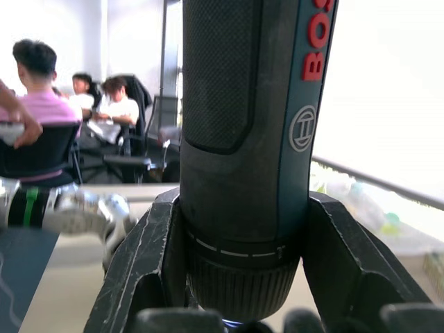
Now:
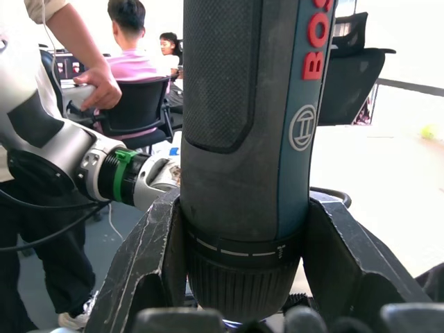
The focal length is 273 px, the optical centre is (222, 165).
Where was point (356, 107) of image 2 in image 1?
hidden
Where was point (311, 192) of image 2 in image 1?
on the gripper
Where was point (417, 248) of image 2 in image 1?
hidden
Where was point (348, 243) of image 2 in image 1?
on the gripper
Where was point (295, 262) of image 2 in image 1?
on the gripper
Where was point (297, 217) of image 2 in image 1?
on the gripper
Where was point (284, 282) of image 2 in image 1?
on the gripper
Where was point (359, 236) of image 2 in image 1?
on the gripper
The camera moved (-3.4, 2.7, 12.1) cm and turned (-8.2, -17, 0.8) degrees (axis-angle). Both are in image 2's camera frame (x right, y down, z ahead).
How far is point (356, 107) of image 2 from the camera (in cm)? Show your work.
Match in image 1: hidden, so can't triangulate
Estimated depth ≈ 103.7 cm
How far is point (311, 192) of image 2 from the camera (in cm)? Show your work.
Match in image 1: it moves with the camera, so can't triangulate
Estimated depth ≈ 8.5 cm
